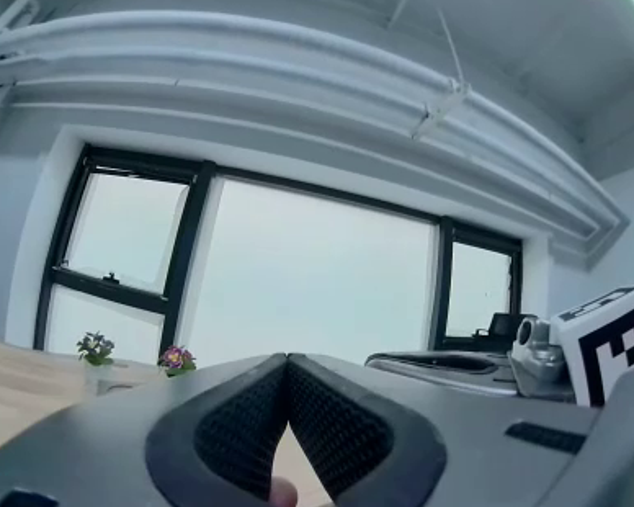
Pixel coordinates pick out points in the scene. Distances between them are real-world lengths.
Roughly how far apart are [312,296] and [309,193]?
2.097 ft

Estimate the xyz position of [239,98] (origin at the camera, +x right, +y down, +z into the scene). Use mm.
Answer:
(-381, -797, 1086)

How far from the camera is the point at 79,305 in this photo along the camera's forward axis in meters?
1.102

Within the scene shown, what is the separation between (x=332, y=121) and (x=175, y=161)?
976 millimetres

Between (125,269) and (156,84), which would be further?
(125,269)

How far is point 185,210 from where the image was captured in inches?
50.51

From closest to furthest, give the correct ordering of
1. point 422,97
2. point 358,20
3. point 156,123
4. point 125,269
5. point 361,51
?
point 361,51, point 422,97, point 156,123, point 125,269, point 358,20

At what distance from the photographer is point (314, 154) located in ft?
4.032

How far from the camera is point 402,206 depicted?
1640mm

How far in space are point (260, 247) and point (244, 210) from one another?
0.839 feet

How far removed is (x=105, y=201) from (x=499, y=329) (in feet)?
8.442

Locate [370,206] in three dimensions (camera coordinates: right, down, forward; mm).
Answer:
(351, -302, 1599)

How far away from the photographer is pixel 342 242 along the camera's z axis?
1561 millimetres

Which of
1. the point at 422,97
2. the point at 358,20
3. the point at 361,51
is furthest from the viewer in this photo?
the point at 358,20

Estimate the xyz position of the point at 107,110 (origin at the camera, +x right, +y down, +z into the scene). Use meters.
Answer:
(-1.186, -0.826, 0.976)

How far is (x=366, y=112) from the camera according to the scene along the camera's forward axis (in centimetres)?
107.1

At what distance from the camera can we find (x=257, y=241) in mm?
1440

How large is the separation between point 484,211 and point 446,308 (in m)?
0.682

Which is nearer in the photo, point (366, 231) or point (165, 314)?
point (165, 314)

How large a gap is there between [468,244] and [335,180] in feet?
3.704

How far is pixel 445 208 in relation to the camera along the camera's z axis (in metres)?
1.542

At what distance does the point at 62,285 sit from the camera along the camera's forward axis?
1.063 meters

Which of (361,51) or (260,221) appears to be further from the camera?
(260,221)
